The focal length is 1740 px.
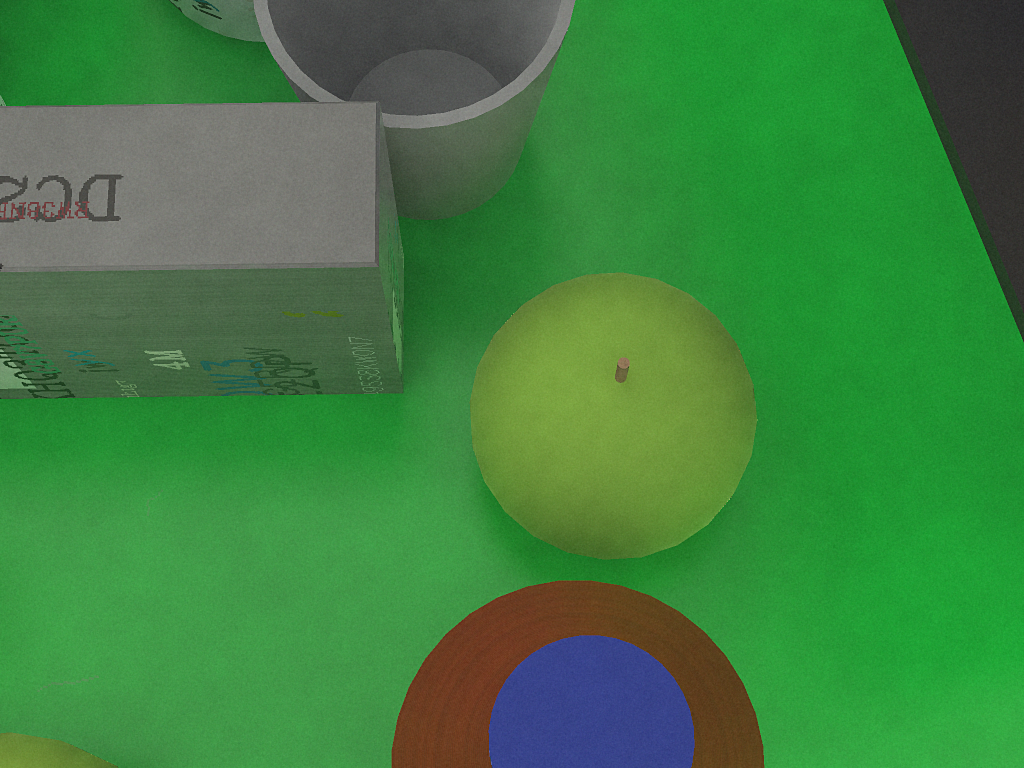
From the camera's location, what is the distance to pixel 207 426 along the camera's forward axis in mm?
432

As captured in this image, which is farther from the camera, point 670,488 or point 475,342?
point 475,342

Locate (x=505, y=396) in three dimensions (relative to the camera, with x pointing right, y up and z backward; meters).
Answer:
(-0.001, -0.003, -0.381)

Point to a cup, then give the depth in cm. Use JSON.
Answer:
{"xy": [426, 79], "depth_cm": 45.6}

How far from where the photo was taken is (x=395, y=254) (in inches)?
16.04

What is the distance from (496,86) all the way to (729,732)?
0.714 feet

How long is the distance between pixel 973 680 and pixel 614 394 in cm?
12.0

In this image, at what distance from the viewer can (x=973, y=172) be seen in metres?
0.445

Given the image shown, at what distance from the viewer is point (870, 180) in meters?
0.452

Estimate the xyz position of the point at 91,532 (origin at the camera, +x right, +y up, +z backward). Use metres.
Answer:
(-0.103, -0.036, -0.424)

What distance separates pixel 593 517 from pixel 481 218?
0.104 metres

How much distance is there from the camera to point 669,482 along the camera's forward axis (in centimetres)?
37.4

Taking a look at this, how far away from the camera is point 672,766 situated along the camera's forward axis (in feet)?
0.826

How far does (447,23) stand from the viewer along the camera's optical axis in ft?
1.467

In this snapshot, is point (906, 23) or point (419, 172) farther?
point (906, 23)

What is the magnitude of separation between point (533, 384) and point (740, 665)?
0.303 feet

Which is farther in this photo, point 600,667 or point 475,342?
point 475,342

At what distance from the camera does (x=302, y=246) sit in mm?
349
